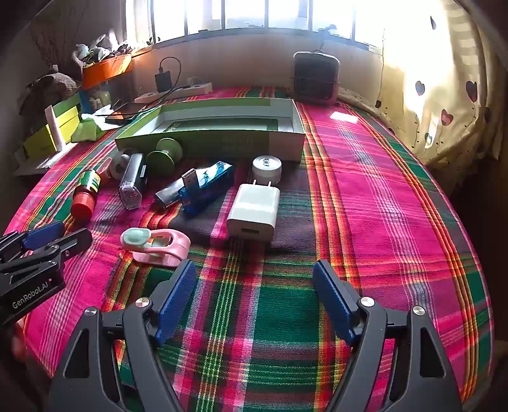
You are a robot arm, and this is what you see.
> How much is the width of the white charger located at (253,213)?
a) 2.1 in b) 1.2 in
b
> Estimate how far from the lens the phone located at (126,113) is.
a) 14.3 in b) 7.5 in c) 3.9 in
a
